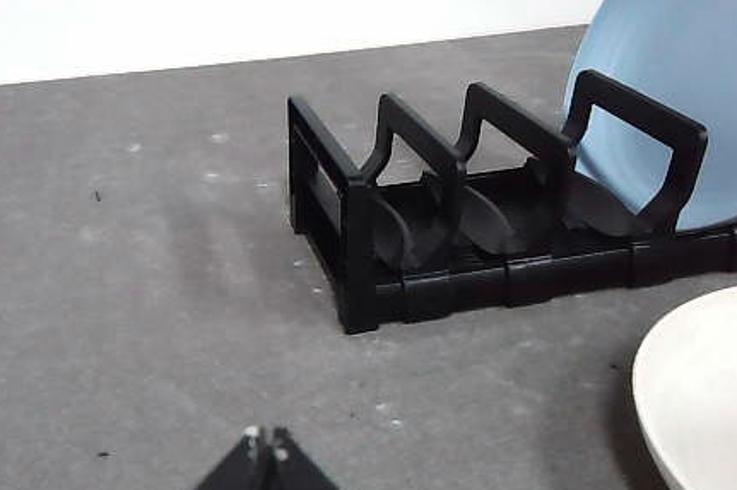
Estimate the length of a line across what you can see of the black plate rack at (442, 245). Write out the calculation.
True span ≈ 20.4 cm
Edge pixels: (291, 218), (696, 180)
Span in the image = sqrt((696 - 291)^2 + (218 - 180)^2) = 407 px
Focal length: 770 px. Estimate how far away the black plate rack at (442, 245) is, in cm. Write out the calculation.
Depth = focal length * true span / span in the image = 770 * 20.4 / 407 = 38.6 cm
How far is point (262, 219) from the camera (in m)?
0.465
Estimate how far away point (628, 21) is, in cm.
45.2
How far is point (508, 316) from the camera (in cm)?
36.6
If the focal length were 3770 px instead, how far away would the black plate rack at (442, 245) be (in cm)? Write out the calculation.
Depth = focal length * true span / span in the image = 3770 * 20.4 / 407 = 189.0 cm
